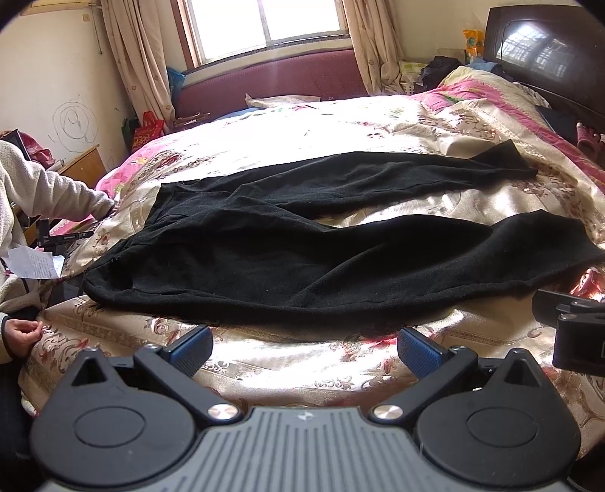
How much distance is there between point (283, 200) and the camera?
1.495 ft

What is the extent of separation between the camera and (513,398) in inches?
2.08

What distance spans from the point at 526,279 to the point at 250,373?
12.74 inches

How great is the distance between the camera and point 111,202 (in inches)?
30.33

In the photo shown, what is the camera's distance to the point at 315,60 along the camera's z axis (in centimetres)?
183.9

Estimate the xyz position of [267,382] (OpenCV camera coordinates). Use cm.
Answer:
(-3.0, 10.1, 22.0)

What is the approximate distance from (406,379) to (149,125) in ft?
8.749

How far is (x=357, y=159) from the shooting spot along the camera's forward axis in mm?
568

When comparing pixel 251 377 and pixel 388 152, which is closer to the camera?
pixel 251 377

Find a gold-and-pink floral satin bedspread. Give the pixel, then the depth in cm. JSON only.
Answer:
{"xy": [303, 363], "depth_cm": 23.5}

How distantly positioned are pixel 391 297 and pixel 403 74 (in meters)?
2.166

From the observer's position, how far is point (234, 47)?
1.963 m

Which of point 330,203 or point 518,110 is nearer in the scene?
point 330,203

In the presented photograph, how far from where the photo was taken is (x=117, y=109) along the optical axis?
1.948 meters

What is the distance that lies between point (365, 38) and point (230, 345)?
2.355m

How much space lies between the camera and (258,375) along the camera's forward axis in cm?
22.7

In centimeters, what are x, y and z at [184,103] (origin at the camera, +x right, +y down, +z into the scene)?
(-105.6, -139.6, 204.2)

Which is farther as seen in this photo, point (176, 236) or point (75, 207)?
point (75, 207)
